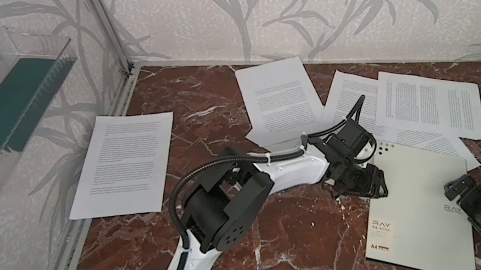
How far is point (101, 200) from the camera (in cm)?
95.4
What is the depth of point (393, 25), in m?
1.182
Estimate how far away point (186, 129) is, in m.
1.082
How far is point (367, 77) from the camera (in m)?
1.209
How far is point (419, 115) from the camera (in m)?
1.119
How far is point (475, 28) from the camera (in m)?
1.192
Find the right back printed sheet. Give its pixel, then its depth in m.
(453, 108), 1.138 m
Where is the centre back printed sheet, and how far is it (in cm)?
(283, 106), 113.6 cm
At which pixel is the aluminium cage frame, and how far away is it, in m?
(81, 226), 0.929 m
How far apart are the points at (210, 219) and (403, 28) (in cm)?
87.1
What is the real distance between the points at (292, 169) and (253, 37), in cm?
65.7
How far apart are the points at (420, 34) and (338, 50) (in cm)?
25.5
